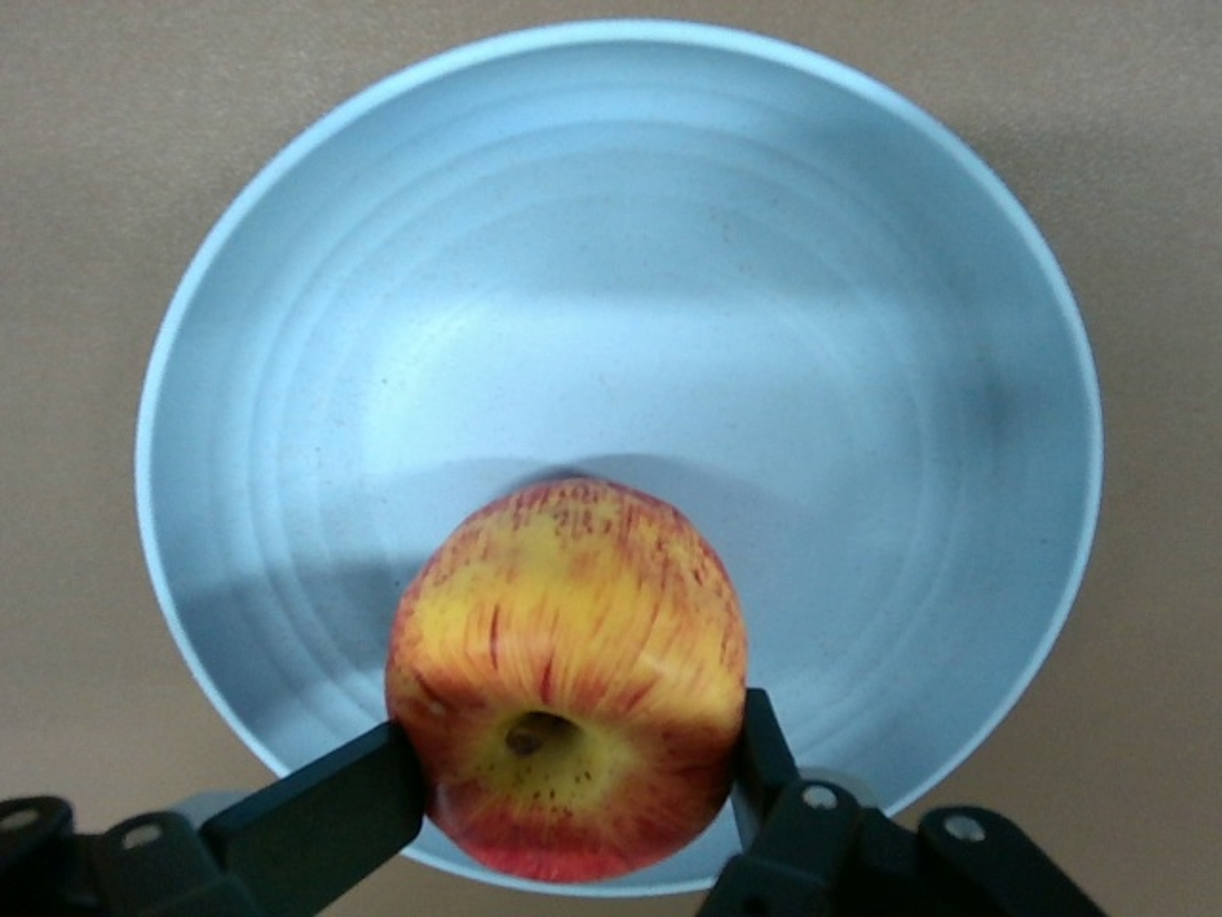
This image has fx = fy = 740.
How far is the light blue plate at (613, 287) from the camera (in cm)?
14.3
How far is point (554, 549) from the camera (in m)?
0.127
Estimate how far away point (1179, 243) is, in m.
0.160
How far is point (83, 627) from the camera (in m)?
0.188
